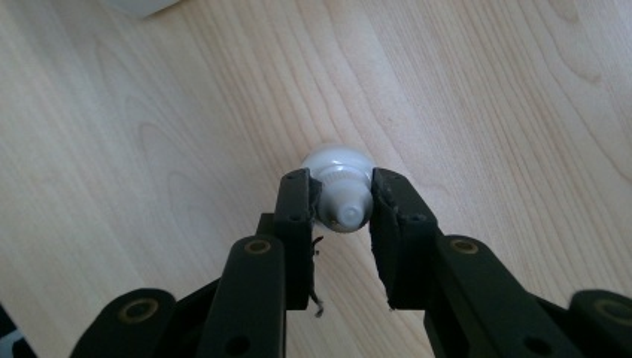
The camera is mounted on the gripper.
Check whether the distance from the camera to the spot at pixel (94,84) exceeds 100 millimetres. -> Yes
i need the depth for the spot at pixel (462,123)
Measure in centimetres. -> Approximately 17.1 centimetres
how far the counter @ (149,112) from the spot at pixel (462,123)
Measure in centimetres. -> Approximately 16.6 centimetres
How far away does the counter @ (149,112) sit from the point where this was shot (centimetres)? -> Approximately 17.1 centimetres
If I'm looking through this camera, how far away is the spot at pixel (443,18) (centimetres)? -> Approximately 16.4 centimetres
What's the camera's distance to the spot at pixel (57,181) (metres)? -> Approximately 0.176 metres
